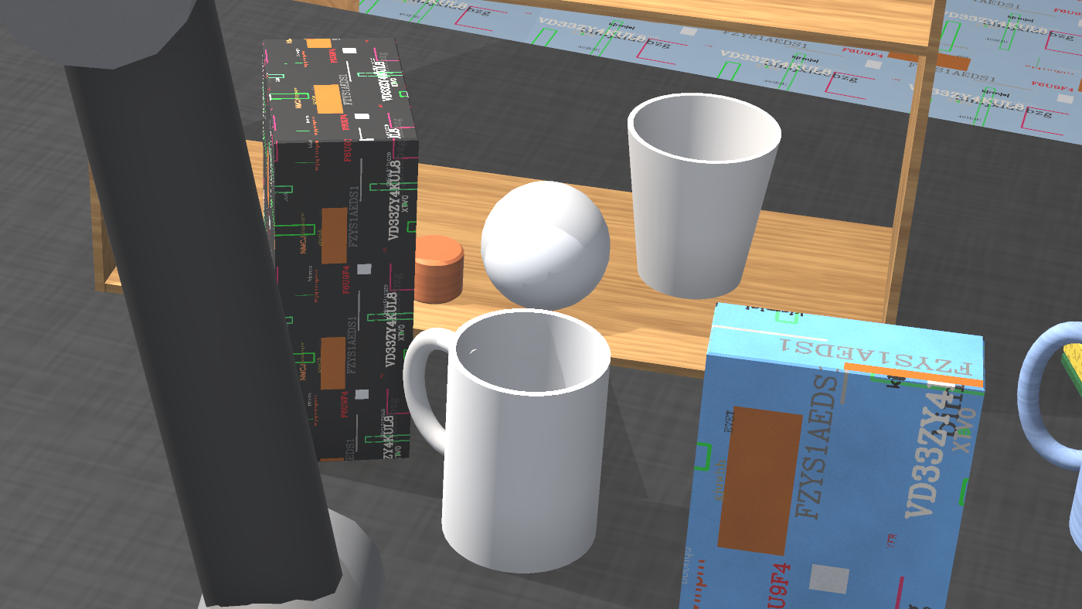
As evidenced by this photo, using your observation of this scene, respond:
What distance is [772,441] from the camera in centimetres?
87.4

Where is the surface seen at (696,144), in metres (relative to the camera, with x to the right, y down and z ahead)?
(0.083, -0.086, 1.248)

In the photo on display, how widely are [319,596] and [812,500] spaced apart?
0.655ft

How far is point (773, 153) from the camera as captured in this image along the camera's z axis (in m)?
1.192

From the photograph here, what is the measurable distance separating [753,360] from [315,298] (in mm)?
260

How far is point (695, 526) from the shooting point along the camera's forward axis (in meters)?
0.900

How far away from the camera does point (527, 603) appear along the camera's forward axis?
3.318ft

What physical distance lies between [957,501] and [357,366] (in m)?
0.311

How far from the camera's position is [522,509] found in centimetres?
101.1

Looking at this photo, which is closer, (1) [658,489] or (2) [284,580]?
(2) [284,580]

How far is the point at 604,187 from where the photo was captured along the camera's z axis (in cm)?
133.8

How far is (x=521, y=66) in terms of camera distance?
1469mm

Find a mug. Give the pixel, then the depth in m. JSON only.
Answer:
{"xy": [517, 439], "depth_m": 0.992}

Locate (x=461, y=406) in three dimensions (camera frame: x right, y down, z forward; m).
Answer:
(-0.034, 0.044, 1.000)

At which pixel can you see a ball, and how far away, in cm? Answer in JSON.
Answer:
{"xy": [545, 246], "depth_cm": 116.6}

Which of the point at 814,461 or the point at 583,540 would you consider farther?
the point at 583,540

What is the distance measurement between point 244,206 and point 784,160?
693 millimetres

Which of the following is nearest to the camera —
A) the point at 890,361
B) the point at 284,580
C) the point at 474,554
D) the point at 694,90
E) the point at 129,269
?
the point at 129,269

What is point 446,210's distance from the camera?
129.4 centimetres
